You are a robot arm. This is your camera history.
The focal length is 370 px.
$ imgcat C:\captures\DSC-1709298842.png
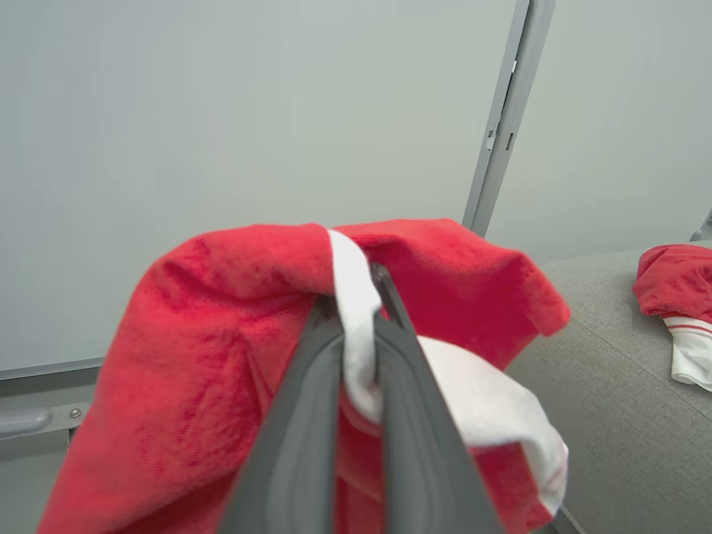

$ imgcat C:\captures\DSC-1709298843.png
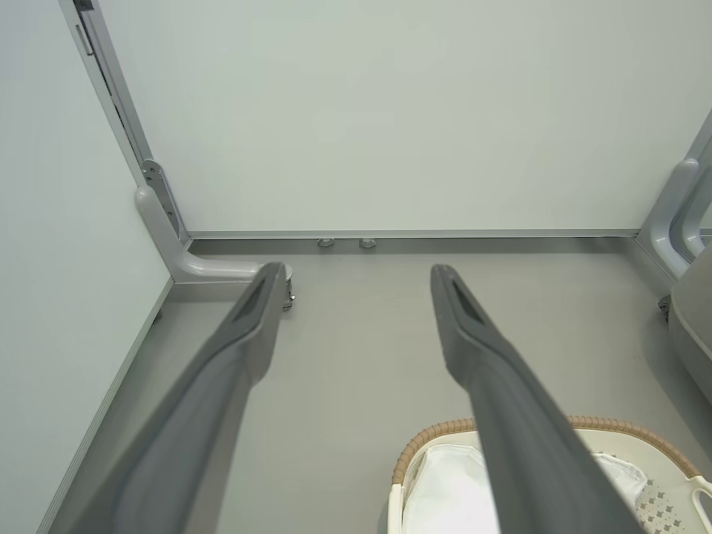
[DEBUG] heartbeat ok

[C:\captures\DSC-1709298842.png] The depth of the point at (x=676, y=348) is 0.399 m.
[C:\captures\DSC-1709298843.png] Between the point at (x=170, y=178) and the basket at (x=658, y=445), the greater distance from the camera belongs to the point at (x=170, y=178).
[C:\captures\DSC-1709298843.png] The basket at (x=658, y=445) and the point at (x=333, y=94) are 0.586 m apart.
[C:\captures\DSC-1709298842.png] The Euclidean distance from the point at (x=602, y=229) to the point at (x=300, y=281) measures 1.142 m.
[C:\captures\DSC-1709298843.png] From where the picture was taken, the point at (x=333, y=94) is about 0.545 m away.
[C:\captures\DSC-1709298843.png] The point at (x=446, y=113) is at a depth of 0.568 m.
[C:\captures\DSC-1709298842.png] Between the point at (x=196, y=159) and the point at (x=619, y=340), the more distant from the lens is the point at (x=196, y=159).
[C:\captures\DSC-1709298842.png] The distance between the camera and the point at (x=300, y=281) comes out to 0.082 m.
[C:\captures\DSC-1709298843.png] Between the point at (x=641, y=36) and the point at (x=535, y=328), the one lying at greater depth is the point at (x=535, y=328).
